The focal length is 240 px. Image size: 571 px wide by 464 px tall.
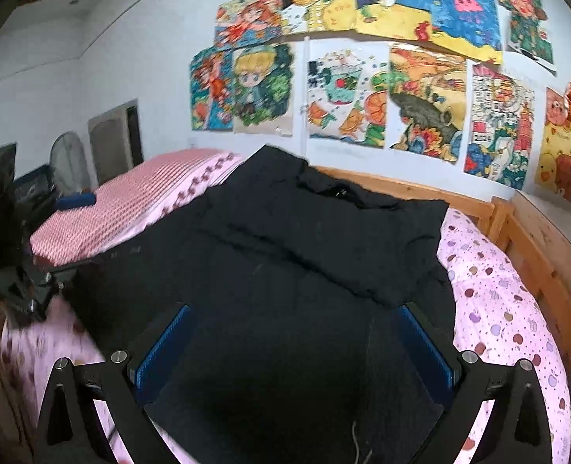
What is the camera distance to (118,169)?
1.29 meters

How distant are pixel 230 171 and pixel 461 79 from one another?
731 mm

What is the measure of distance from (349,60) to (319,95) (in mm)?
158

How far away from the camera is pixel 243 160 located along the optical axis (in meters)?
0.61

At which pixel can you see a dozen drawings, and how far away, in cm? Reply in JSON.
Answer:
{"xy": [346, 97], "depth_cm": 66.1}

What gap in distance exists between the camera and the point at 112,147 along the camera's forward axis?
1.25 metres

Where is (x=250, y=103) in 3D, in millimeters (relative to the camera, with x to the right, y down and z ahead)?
(-133, -475, 800)

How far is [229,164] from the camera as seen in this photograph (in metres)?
0.57

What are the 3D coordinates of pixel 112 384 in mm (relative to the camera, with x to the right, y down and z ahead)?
(-53, 46, 48)

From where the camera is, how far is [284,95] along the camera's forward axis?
0.73 metres

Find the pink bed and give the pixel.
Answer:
[498,304]

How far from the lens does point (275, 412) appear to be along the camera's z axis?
0.16 meters

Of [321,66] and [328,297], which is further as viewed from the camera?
[321,66]

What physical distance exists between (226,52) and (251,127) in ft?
1.12

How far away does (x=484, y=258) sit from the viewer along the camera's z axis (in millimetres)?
316

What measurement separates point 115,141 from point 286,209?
57.65 inches

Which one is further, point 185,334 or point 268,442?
point 268,442

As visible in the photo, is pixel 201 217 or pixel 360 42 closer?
pixel 201 217

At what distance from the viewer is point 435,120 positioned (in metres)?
0.57
